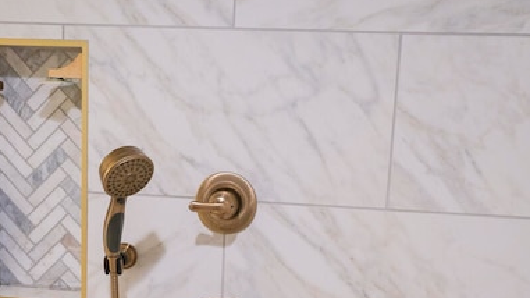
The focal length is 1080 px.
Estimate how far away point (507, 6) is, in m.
1.81
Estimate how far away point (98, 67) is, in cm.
196.3
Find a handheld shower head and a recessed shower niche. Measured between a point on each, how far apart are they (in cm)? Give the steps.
Handheld shower head: at (118, 188), depth ≈ 184.4 cm
Recessed shower niche: at (15, 163), depth ≈ 215.1 cm
Offset across the image ≈ 24.4 cm
Depth offset = 215.1 − 184.4 = 30.7 cm
Distance = √(offset across the image² + depth offset²) = √(24.4² + 30.7²) = 39.2 cm
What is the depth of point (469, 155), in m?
1.86
